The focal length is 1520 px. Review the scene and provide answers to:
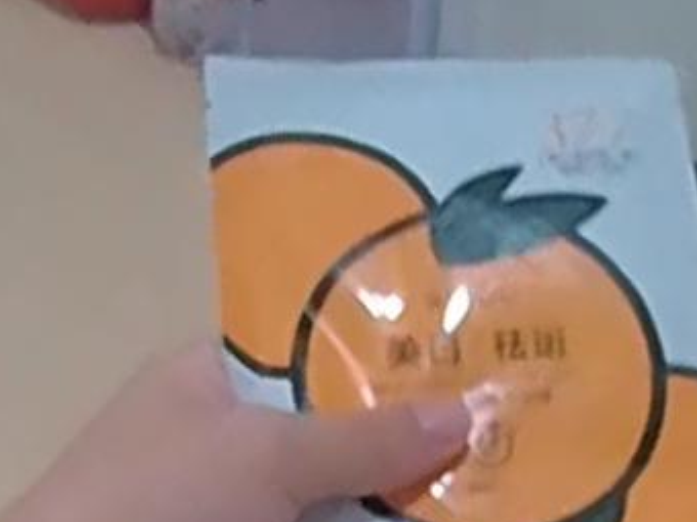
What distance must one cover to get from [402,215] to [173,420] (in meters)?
0.092

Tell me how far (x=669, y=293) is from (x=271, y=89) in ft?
0.399

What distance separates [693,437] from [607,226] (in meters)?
0.063

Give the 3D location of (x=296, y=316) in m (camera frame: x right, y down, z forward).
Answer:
(-0.013, 0.014, 0.388)

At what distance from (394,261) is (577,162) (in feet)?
0.191

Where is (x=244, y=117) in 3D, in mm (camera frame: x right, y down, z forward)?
(-28, -39, 417)

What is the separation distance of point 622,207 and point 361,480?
0.109 meters

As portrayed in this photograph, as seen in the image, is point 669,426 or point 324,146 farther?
point 324,146

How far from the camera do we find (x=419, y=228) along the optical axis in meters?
0.398

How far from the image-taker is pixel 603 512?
1.191ft

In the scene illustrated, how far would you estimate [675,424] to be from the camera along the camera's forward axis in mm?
372

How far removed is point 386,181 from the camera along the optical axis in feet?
1.327

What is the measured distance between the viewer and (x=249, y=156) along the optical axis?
41.2 cm

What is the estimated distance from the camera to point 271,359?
0.382 metres

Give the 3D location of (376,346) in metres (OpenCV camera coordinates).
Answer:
(0.007, 0.022, 0.385)

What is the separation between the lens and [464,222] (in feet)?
1.320

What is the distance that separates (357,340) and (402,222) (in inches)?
1.41

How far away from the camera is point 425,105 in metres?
0.421

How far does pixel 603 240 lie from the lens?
398 mm
